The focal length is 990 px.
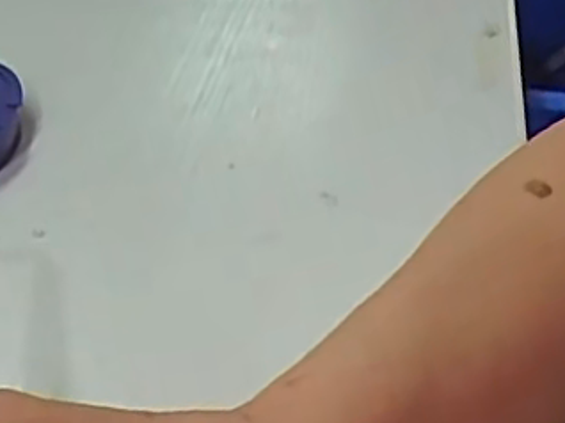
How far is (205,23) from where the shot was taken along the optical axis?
0.554 meters

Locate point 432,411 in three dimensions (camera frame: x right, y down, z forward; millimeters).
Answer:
(42, 55, 273)

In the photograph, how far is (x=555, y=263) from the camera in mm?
306

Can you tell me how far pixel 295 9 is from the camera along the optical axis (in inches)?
22.03

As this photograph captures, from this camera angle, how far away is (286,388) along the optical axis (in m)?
0.261

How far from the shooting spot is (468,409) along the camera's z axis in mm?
281

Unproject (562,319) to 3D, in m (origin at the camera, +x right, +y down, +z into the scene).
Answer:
(0.085, 0.033, 0.298)

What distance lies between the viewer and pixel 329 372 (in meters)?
0.268

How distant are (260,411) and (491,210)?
0.392 ft

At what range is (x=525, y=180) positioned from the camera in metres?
0.336

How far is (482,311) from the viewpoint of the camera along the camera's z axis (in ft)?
0.966

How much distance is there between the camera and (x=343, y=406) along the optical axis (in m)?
0.256

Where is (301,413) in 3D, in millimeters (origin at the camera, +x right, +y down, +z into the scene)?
(5, 51, 253)

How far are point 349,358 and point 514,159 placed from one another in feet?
0.379
